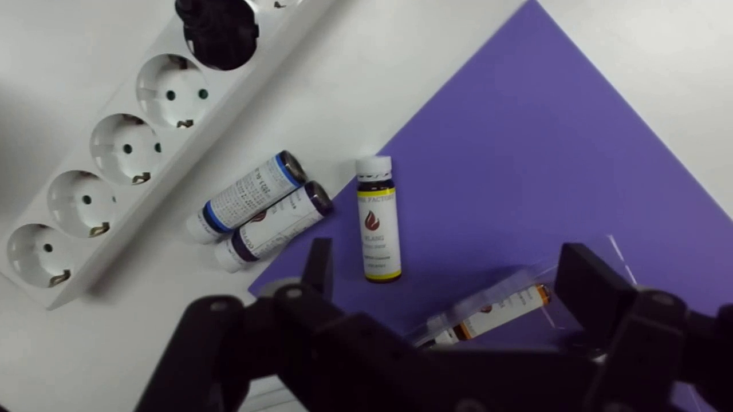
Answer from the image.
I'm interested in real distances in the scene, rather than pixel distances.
Distance between the spot at (565, 157) and the spot at (511, 214) please
Reply in plain English.
The 3D distance between the spot at (565, 157) and the spot at (511, 214) comes to 49 millimeters.
how far away is the spot at (32, 106) from the camera in this shot
Reply in plain English.
Along the camera's viewing axis, the spot at (32, 106) is 265 millimeters out.
does the camera sit more than 630 millimeters from the spot at (565, 157)
No.
Which is farther from the spot the photo was taken from, the spot at (511, 214) or the spot at (170, 76)? Reply in plain English.
Ranking the spot at (511, 214) and the spot at (170, 76) by depth, the farther comes out as the spot at (511, 214).
